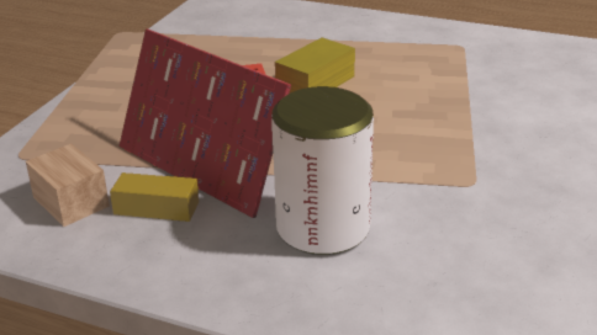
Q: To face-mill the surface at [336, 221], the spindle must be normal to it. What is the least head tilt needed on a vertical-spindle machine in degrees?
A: about 90 degrees
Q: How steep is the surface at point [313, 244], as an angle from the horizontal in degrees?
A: about 90 degrees
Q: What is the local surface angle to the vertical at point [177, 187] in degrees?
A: about 90 degrees
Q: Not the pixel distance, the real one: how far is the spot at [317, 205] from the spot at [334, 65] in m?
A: about 0.274 m
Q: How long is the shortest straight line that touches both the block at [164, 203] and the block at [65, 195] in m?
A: about 0.008 m
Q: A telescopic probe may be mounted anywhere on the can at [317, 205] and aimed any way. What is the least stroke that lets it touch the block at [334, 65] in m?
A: about 0.166 m
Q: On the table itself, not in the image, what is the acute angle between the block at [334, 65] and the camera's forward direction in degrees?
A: about 41 degrees
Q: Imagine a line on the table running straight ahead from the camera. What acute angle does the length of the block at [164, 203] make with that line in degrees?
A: about 79 degrees
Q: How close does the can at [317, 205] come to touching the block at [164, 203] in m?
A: about 0.070 m
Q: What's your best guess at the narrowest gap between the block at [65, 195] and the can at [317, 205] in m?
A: about 0.143 m
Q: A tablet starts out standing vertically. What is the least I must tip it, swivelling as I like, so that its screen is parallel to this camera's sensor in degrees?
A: about 33 degrees
